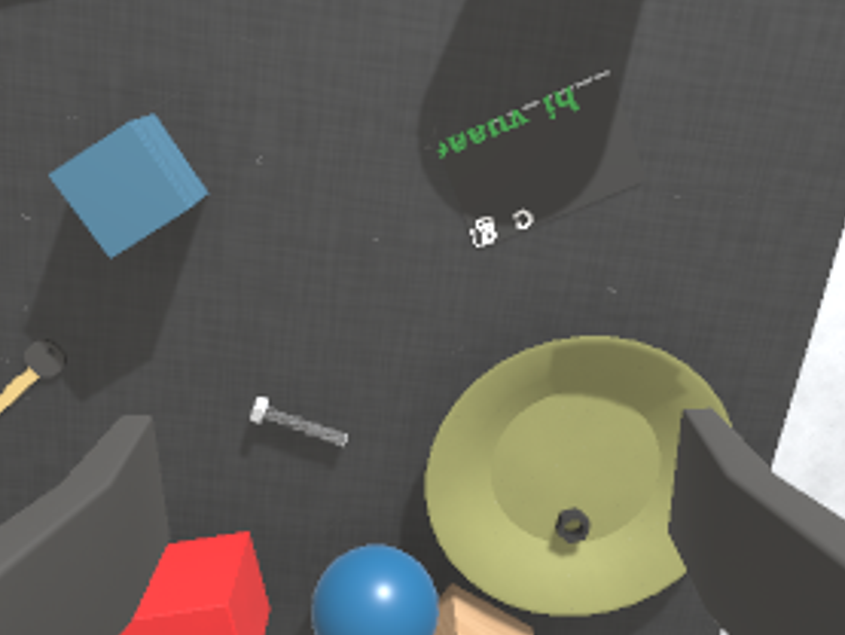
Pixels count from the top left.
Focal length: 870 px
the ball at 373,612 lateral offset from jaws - left: 0.8in
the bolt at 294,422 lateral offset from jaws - left: 2.4in
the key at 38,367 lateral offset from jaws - left: 7.4in
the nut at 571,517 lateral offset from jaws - right: 3.3in
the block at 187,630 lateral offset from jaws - left: 4.3in
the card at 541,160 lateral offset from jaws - right: 2.4in
